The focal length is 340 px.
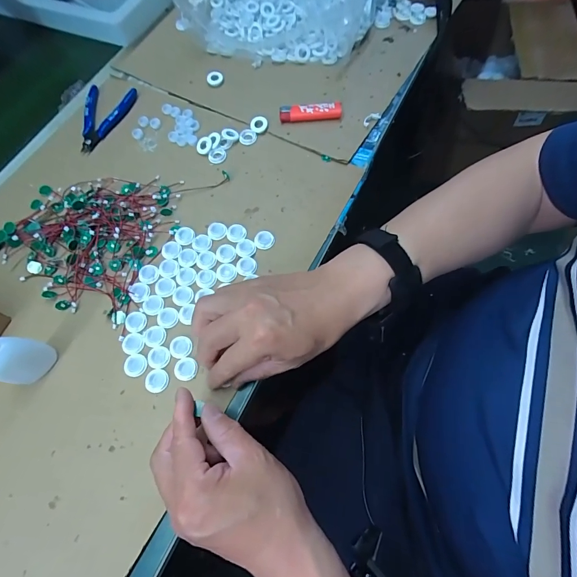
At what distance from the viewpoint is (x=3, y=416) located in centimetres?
32.4

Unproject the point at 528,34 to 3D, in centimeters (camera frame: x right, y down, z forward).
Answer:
(63.0, -66.9, 92.6)

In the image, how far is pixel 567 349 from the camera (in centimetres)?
25.4

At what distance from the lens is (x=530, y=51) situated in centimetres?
91.0

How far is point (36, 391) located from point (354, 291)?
0.332 meters

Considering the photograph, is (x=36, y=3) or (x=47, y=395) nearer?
(x=47, y=395)

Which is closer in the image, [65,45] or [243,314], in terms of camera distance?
[243,314]

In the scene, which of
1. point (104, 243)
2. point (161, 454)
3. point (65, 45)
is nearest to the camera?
point (161, 454)

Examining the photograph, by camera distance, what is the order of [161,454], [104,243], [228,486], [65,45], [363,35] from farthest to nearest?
[65,45], [363,35], [104,243], [161,454], [228,486]

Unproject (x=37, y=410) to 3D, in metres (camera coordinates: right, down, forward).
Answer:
(-0.251, 0.122, 0.327)

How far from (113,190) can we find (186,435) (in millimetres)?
323

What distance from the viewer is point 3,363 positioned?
29.2cm

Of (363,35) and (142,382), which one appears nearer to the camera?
(142,382)

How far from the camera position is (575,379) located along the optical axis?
243 mm

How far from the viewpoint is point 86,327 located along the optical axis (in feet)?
1.174

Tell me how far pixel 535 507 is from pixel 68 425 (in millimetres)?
393

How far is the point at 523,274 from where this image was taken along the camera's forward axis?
33.2cm

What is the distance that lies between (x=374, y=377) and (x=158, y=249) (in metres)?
0.315

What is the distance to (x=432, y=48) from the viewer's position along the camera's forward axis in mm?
520

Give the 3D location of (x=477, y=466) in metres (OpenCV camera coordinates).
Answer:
(0.154, 0.145, 0.276)

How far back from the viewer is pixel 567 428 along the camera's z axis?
9.33 inches

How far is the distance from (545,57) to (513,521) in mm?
1137

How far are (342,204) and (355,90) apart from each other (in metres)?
0.189
